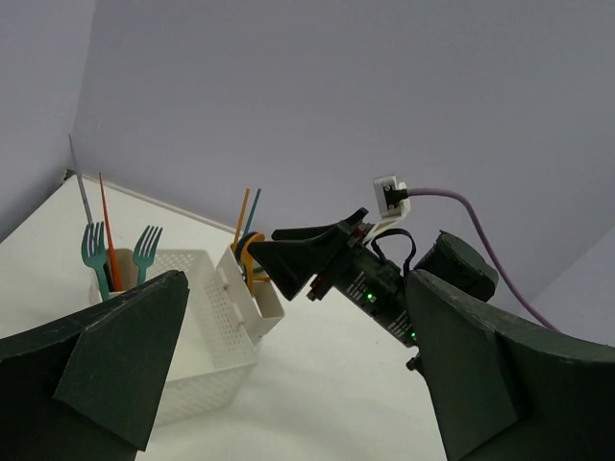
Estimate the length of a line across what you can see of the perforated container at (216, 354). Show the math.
Real size: about 21.6 cm
Edge pixels: (201, 250), (210, 410)
Size in the image = sqrt((210 - 201)^2 + (410 - 250)^2) = 160 px
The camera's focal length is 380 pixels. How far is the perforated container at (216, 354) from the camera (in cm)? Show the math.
Distance = focal length * real size / size in the image = 380 * 21.6 / 160 = 51.3 cm
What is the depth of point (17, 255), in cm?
51.3
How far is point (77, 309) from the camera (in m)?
0.495
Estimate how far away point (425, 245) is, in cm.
90.1
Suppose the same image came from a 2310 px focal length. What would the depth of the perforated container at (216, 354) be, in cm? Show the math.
Distance = focal length * real size / size in the image = 2310 * 21.6 / 160 = 311.9 cm
